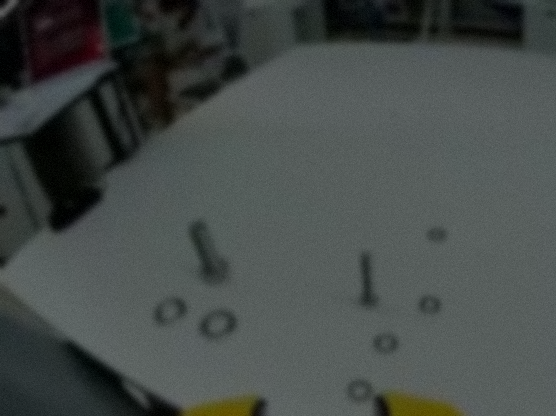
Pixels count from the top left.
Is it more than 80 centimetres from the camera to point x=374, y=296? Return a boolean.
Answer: False
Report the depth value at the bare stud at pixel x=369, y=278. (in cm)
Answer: 32.8 centimetres.
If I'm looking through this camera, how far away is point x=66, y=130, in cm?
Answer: 227.8 centimetres.
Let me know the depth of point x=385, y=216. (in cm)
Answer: 44.4 centimetres.
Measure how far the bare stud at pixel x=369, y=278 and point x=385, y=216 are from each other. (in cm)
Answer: 13.5 centimetres.
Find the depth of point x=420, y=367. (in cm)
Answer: 27.6 centimetres.
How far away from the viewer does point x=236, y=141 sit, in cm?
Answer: 70.8 centimetres.
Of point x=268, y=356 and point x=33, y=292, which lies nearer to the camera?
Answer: Point x=268, y=356.
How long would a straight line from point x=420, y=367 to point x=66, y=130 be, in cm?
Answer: 260.9 centimetres.
